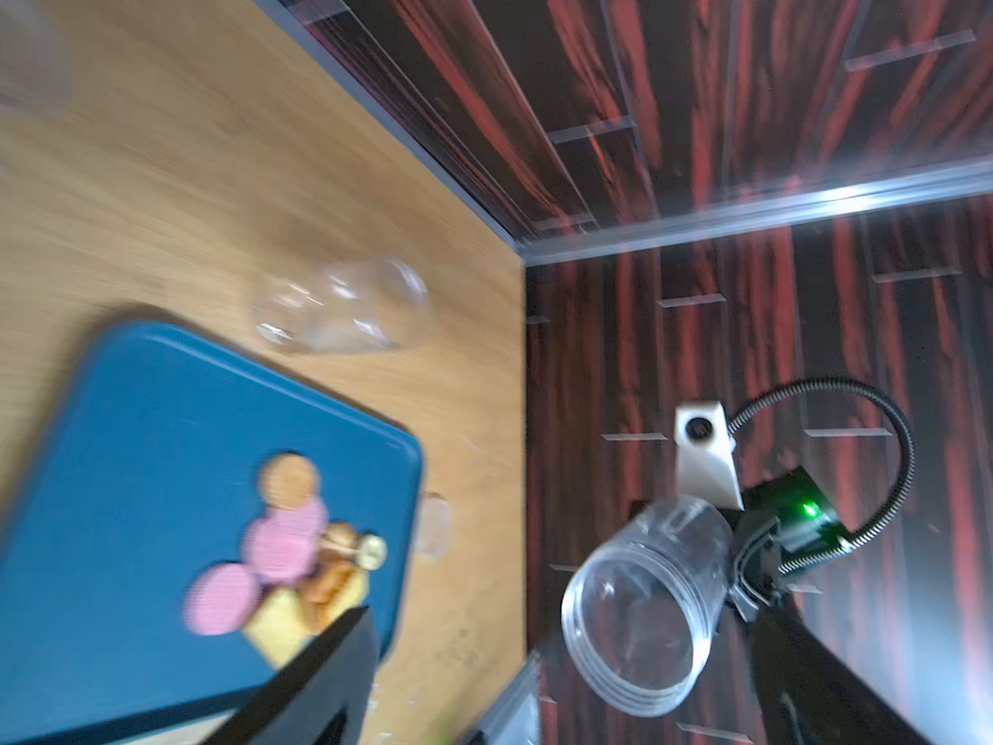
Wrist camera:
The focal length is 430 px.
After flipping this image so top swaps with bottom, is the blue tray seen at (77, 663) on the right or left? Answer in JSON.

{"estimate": "left"}

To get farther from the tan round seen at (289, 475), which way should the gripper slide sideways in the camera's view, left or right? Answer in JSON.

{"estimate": "right"}

